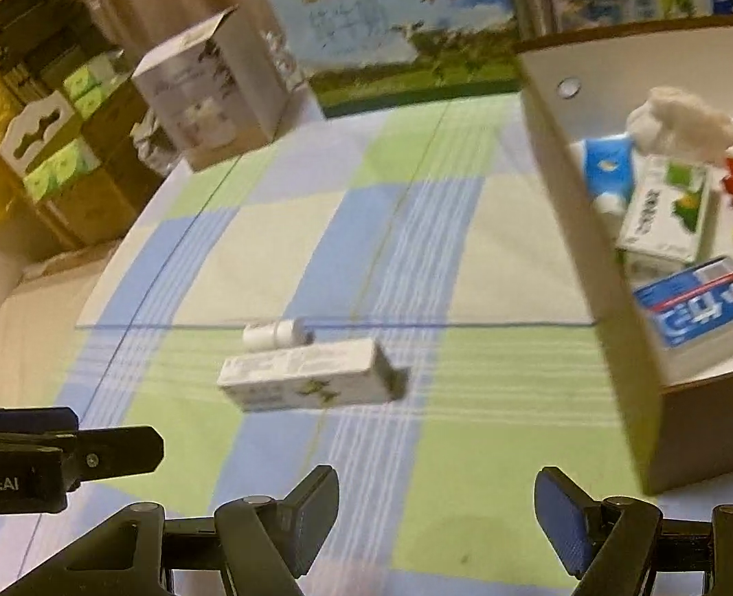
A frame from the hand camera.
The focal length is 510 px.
Which is closer to the camera if you compare the surface at (x=251, y=520) and the surface at (x=532, y=556)?
[1] the surface at (x=532, y=556)
[2] the surface at (x=251, y=520)
Answer: [2]
Which is closer to the camera if you compare the surface at (x=220, y=151) and the small white bottle at (x=274, y=333)?
[1] the small white bottle at (x=274, y=333)
[2] the surface at (x=220, y=151)
Answer: [1]
Which is closer to the camera if you compare the long white carton at (x=306, y=383) and the surface at (x=464, y=58)?
[1] the long white carton at (x=306, y=383)
[2] the surface at (x=464, y=58)
Answer: [1]
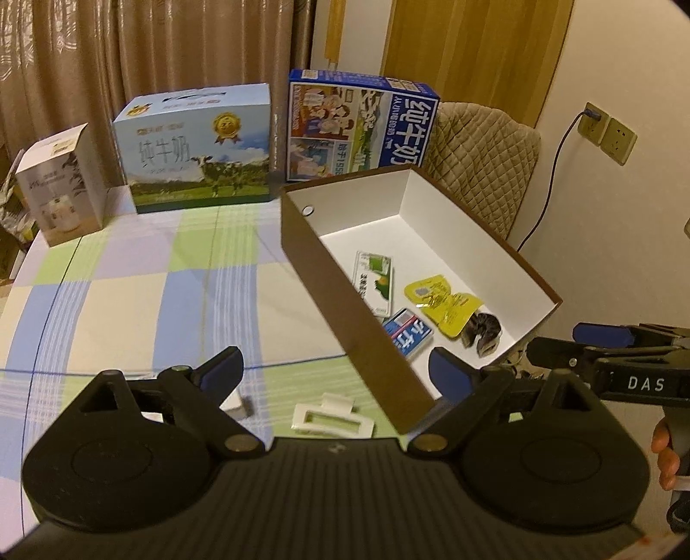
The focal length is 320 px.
Which is closer to the camera if you compare the white hair clip at (x=333, y=418) and the surface at (x=296, y=13)?
[1] the surface at (x=296, y=13)
[2] the white hair clip at (x=333, y=418)
Answer: [2]
Which is closer to the camera if you compare the surface at (x=408, y=181) and the surface at (x=107, y=132)?
[1] the surface at (x=107, y=132)
[2] the surface at (x=408, y=181)
Answer: [2]
Which is closer to the camera if you compare the surface at (x=196, y=42) and the surface at (x=451, y=228)?
[1] the surface at (x=196, y=42)
[2] the surface at (x=451, y=228)
Answer: [2]
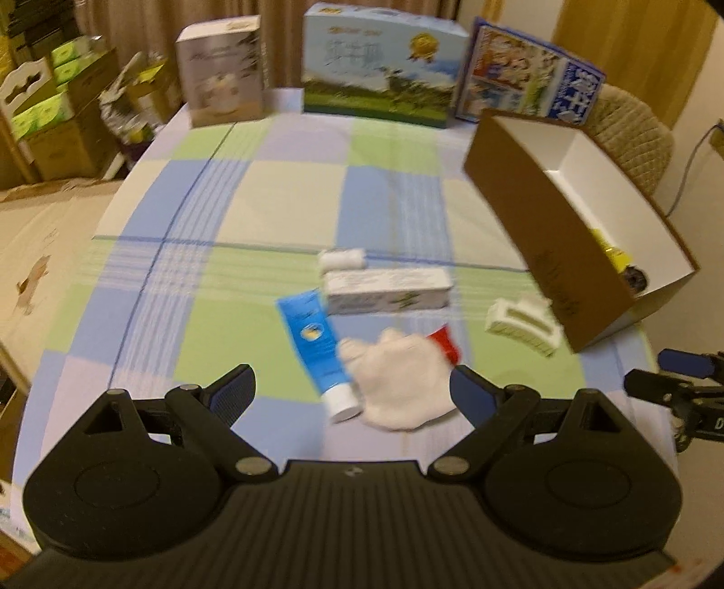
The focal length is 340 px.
Which is closer to the camera if you compare the glove at (x=398, y=385) and the surface at (x=567, y=369)?
[1] the glove at (x=398, y=385)
[2] the surface at (x=567, y=369)
Answer: [1]
Which is closer to the camera if you compare the surface at (x=151, y=414) and the surface at (x=280, y=43)?
[1] the surface at (x=280, y=43)
[2] the surface at (x=151, y=414)
Answer: [2]
Which is closer to the camera if you compare the surface at (x=194, y=141) and the surface at (x=260, y=222)?
[1] the surface at (x=194, y=141)
[2] the surface at (x=260, y=222)
Answer: [2]
